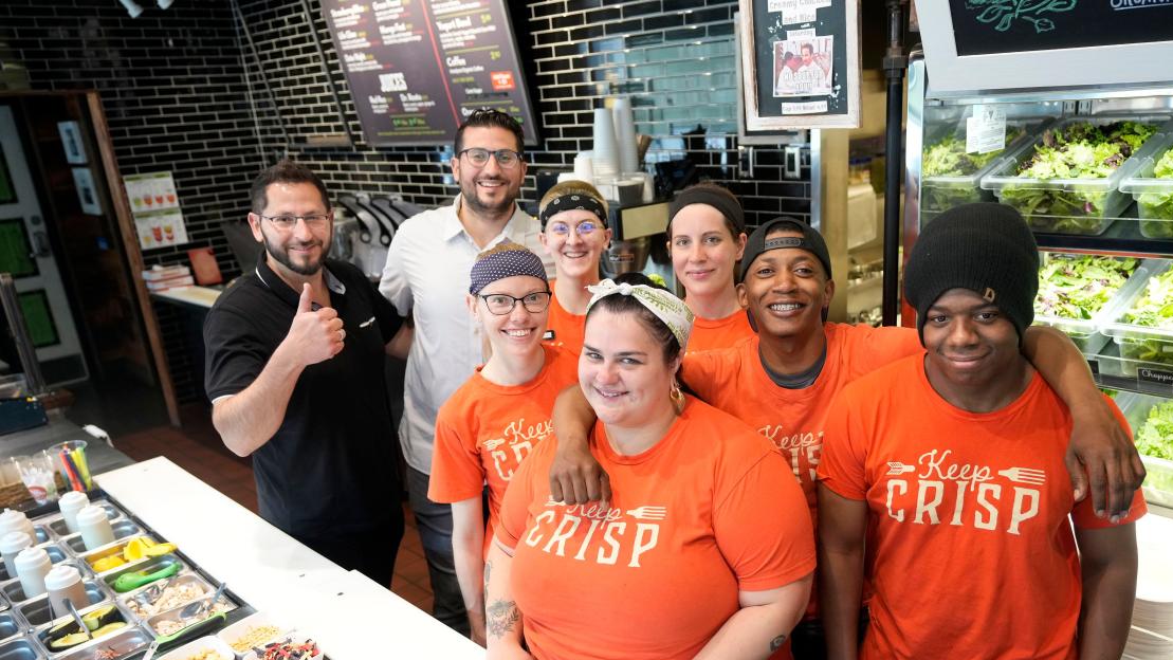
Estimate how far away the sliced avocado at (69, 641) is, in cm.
212.7
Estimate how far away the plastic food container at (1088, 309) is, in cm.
240.2
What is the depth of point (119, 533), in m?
2.736
